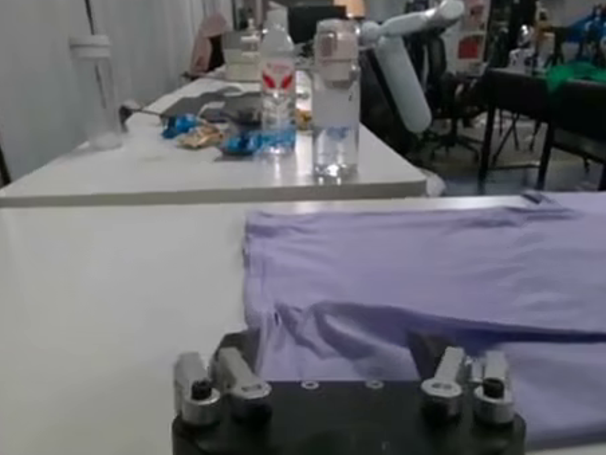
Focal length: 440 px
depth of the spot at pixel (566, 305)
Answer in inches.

12.9 in

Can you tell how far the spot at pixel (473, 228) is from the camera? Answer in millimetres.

463 mm

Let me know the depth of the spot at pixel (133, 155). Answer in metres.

0.795 m

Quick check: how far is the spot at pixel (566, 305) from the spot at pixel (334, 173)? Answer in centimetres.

37.6 cm

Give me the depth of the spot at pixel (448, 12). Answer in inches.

71.1 in

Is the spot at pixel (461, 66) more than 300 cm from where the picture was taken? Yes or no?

yes

